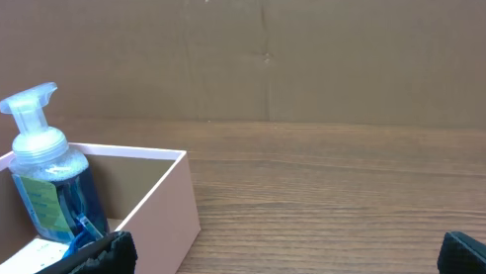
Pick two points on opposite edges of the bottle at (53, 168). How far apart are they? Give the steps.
Actual size ≈ 6.9 cm
Endpoints: (16, 184), (84, 155)
Apparent size = sqrt((84 - 16)^2 + (184 - 155)^2) = 74 px
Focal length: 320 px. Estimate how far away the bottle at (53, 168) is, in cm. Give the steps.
Distance from the camera = focal length * actual size / apparent size = 320 * 6.9 / 74 = 29.8 cm
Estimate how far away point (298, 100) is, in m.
0.620
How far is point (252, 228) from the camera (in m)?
0.371
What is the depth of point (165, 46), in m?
0.604
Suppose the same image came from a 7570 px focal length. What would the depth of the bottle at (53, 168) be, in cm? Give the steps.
Distance from the camera = focal length * actual size / apparent size = 7570 * 6.9 / 74 = 705.9 cm
